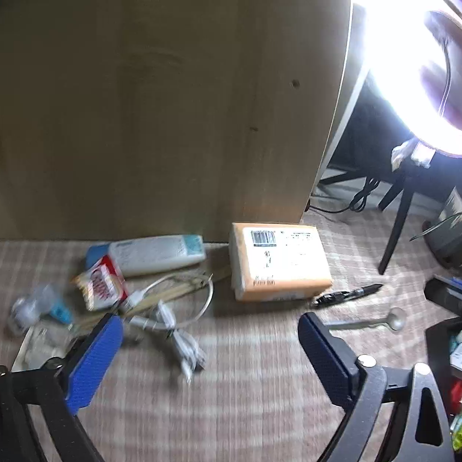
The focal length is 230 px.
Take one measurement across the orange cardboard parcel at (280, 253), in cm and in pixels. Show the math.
Physical span ≈ 8.9 cm
Endpoints: (280, 224), (280, 300)
Span in the image = 300 − 224 = 76 px
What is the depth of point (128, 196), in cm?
22.5
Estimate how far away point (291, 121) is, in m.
0.177
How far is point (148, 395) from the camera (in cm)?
19.3
